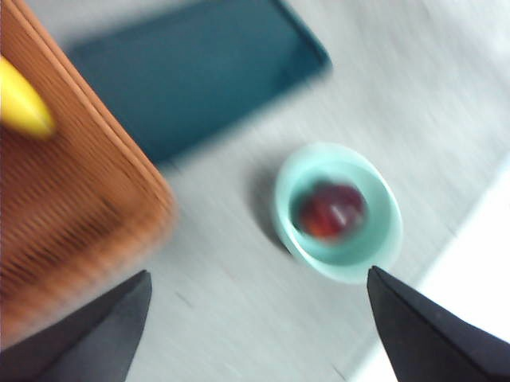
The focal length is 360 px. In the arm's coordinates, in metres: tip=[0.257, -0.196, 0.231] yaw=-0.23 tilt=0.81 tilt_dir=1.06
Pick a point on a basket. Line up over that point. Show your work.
Basket: pixel (88, 202)
Spot straight below the gripper: (193, 322)
Error right in the picture ~ -0.095 m
Error up in the picture ~ 0.092 m
Picture right, in the arm's axes = (cos(yaw), sin(yaw)) = (cos(-0.23), sin(-0.23)) = (0.974, -0.228)
Picture up, in the arm's axes = (-sin(yaw), cos(yaw)) = (0.228, 0.974)
Move = error right * picture right + error up * picture up = -0.095 * (0.974, -0.228) + 0.092 * (0.228, 0.974) = (-0.072, 0.111) m
New position = tip + move = (0.257, -0.196) + (-0.072, 0.111) = (0.185, -0.085) m
Length of the move = sqrt((-0.072)**2 + 0.111**2) = 0.132 m
Lined up before the move (within 0.02 m)? 0.132 >= 0.02, so no
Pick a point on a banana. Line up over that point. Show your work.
Banana: pixel (25, 114)
Spot straight below the gripper: (193, 322)
Error right in the picture ~ -0.142 m
Error up in the picture ~ 0.142 m
Picture right, in the arm's axes = (cos(yaw), sin(yaw)) = (cos(-0.23), sin(-0.23)) = (0.974, -0.228)
Picture up, in the arm's axes = (-sin(yaw), cos(yaw)) = (0.228, 0.974)
Move = error right * picture right + error up * picture up = -0.142 * (0.974, -0.228) + 0.142 * (0.228, 0.974) = (-0.106, 0.171) m
New position = tip + move = (0.257, -0.196) + (-0.106, 0.171) = (0.151, -0.025) m
Length of the move = sqrt((-0.106)**2 + 0.171**2) = 0.201 m
Lined up before the move (within 0.02 m)? 0.201 >= 0.02, so no
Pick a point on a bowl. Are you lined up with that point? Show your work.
Bowl: pixel (346, 260)
Spot straight below the gripper: (193, 322)
Error right in the picture ~ 0.138 m
Error up in the picture ~ 0.056 m
Picture right, in the arm's axes = (cos(yaw), sin(yaw)) = (cos(-0.23), sin(-0.23)) = (0.974, -0.228)
Picture up, in the arm's axes = (-sin(yaw), cos(yaw)) = (0.228, 0.974)
Move = error right * picture right + error up * picture up = 0.138 * (0.974, -0.228) + 0.056 * (0.228, 0.974) = (0.147, 0.023) m
New position = tip + move = (0.257, -0.196) + (0.147, 0.023) = (0.404, -0.173) m
Length of the move = sqrt(0.147**2 + 0.023**2) = 0.149 m
Lined up (within 0.02 m)? 0.149 >= 0.02, so no
